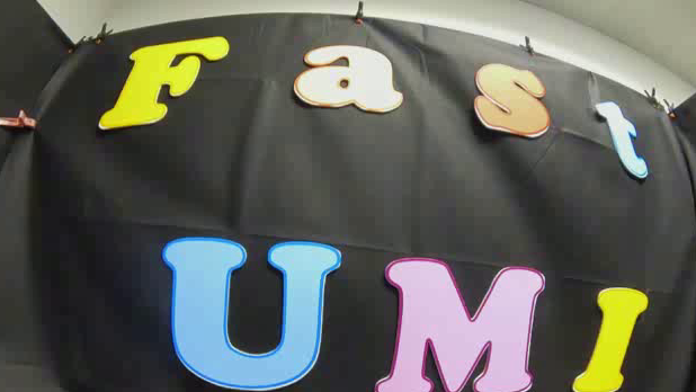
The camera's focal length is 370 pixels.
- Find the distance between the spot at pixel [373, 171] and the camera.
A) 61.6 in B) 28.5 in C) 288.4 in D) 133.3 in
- B
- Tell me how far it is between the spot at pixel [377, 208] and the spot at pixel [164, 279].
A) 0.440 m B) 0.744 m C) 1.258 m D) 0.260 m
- A
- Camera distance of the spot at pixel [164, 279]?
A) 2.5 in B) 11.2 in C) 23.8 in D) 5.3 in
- C
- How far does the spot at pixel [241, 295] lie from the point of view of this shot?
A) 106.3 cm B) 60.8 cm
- B
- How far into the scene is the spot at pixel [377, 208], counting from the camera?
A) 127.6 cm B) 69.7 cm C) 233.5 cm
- B
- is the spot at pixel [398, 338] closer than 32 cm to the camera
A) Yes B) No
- B
